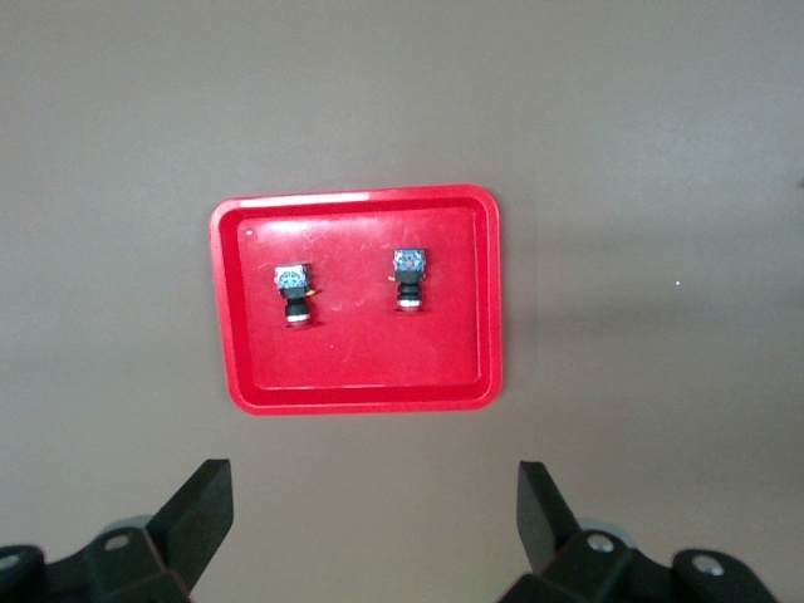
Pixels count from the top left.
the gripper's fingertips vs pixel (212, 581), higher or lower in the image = higher
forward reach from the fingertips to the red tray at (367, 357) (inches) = 17.6
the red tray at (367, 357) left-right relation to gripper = left
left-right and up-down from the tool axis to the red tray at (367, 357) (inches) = 1.5 to the left; 1.6 down
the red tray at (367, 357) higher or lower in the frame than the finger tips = higher
